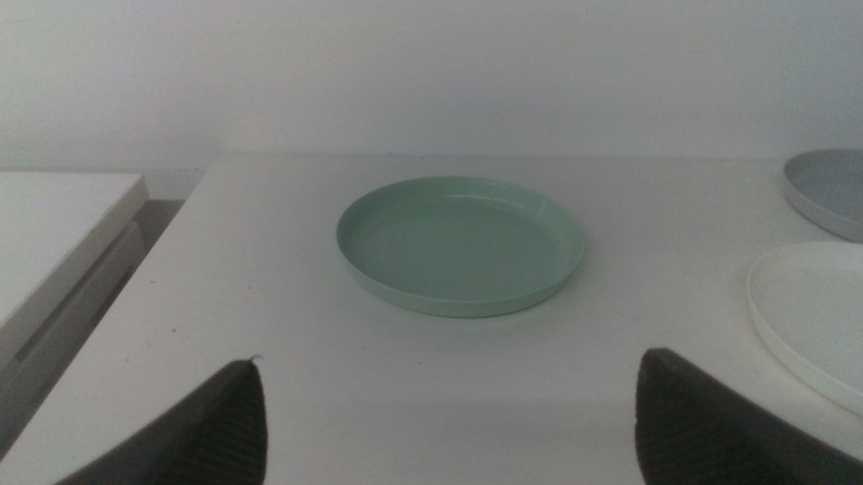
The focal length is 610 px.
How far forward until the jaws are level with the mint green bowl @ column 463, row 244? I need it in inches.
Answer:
13.6 inches
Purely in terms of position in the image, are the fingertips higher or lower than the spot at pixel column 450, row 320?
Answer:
lower
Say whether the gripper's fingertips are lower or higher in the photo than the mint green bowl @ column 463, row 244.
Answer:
lower
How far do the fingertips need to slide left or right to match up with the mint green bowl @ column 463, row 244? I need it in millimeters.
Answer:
22 millimeters to the right
